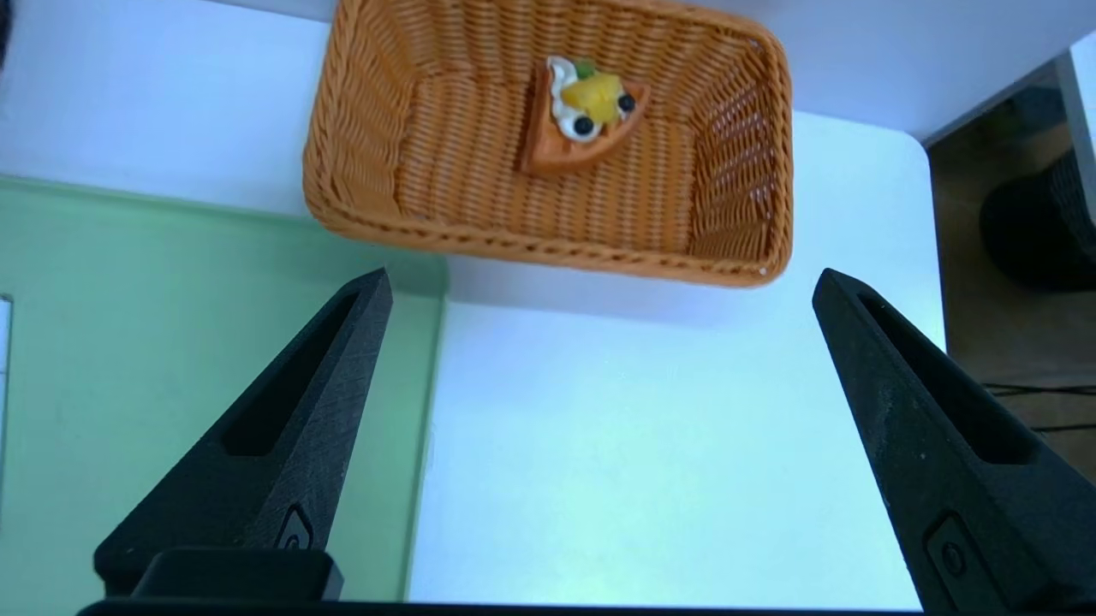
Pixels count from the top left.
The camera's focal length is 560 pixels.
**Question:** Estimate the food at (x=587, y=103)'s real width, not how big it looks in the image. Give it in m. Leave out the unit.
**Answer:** 0.072

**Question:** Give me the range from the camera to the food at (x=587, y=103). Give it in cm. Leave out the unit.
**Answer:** 37.0

